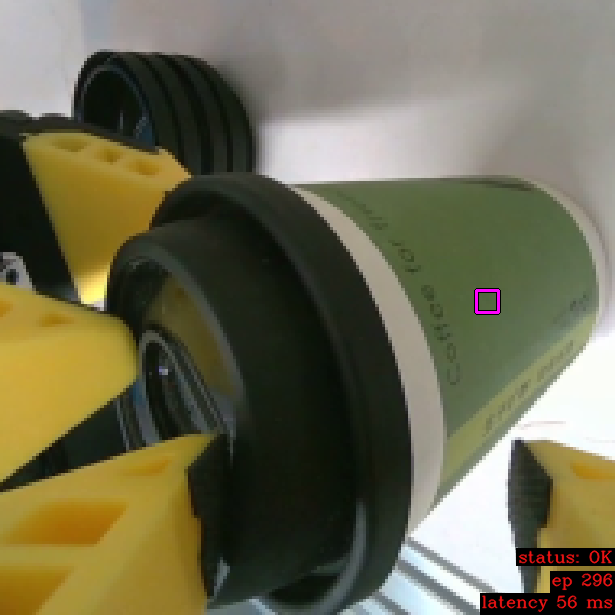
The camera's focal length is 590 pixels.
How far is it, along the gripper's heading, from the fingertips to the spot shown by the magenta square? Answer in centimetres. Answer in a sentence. The fingertips would draw even with the spot shown by the magenta square after a forward move of 3.0 cm.
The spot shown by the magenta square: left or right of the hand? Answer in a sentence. Relative to my fingers, the spot shown by the magenta square is on my right.
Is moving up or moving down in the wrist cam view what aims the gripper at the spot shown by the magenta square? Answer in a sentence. To face the spot shown by the magenta square head-on, the arm should shift in its camera frame up.
